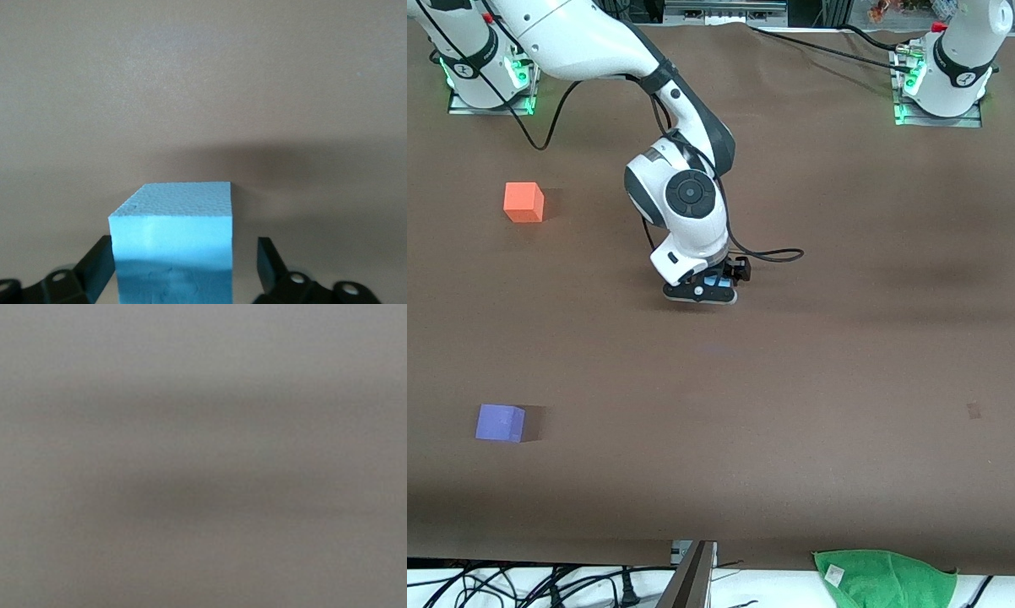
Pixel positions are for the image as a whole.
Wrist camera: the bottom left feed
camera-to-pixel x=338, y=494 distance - 0.590 m.
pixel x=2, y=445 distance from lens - 0.584 m.
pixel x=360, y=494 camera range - 0.590 m.
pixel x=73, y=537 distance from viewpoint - 0.611 m.
